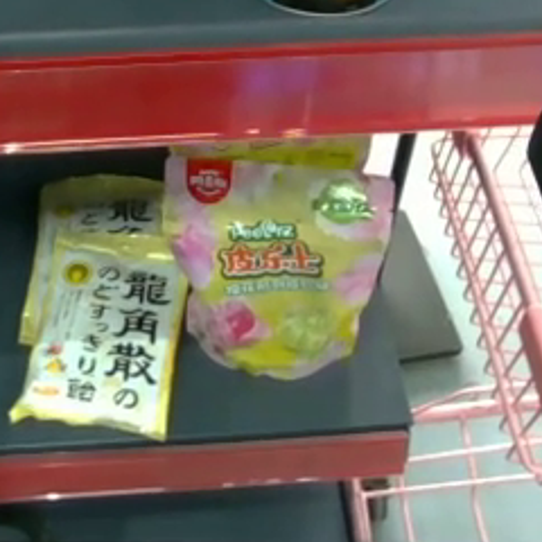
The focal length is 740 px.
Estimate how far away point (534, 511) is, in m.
0.97
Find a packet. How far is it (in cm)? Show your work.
Position in the image: (274, 226)
Edge pixels: (179, 262), (374, 279)
Span in pixels = √((374 − 179)² + (279 − 262)²) = 196 px
True span ≈ 15.6 cm
Distance = focal length × true span / span in pixels = 740 × 15.6 / 196 = 58.9 cm
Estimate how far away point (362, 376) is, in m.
0.68
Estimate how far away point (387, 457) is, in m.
0.66
